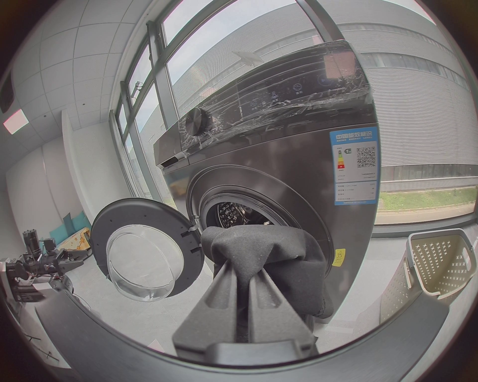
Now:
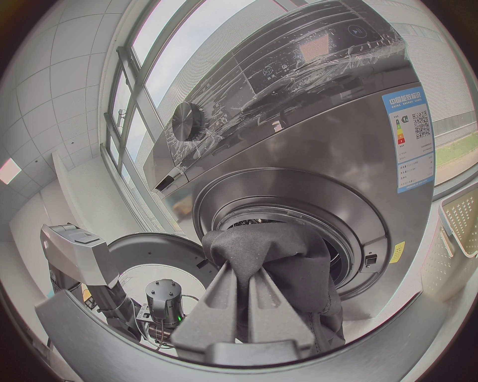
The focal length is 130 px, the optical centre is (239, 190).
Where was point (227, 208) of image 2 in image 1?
[215, 190]
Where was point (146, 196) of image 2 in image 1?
[144, 169]
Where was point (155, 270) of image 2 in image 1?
[144, 231]
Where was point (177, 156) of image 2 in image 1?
[185, 144]
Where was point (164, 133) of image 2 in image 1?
[177, 123]
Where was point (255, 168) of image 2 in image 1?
[236, 165]
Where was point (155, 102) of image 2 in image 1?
[173, 80]
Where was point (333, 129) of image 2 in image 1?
[288, 150]
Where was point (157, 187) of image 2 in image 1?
[162, 164]
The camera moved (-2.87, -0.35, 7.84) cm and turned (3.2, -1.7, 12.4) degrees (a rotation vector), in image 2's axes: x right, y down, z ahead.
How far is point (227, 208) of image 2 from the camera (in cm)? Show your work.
Match in image 1: (215, 190)
Lens distortion: small
Corrected for the turn = (215, 190) rotated by (-3.2, 1.7, -12.4) degrees = (220, 202)
Shift in x = 220 - 227 = -7 px, too small to triangulate
Estimated depth: about 25.0 cm
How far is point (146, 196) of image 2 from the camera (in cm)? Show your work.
Match in image 1: (144, 169)
Lens distortion: too large to triangulate
Estimated depth: about 214.9 cm
